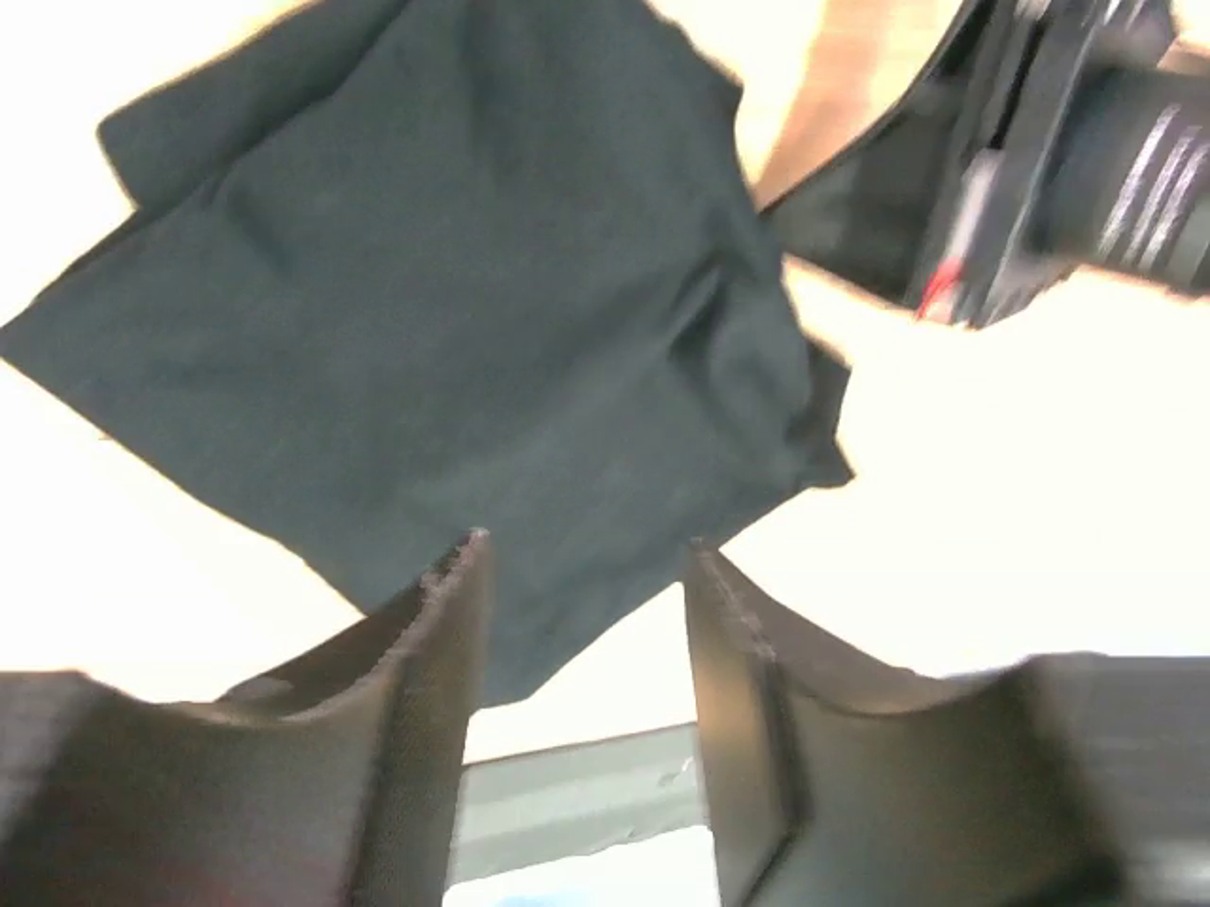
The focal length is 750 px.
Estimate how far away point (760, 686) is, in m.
0.080
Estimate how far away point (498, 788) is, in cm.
41.9
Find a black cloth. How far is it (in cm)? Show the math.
Pixel: (439, 278)
Opposite edges: (183, 79), (770, 506)
Span in pixels = sqrt((770 - 183)^2 + (506 - 79)^2) = 726 px
Actual span: about 25.7 cm
Depth = focal length * actual span / span in pixels = 750 * 25.7 / 726 = 26.5 cm
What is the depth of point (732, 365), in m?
0.266
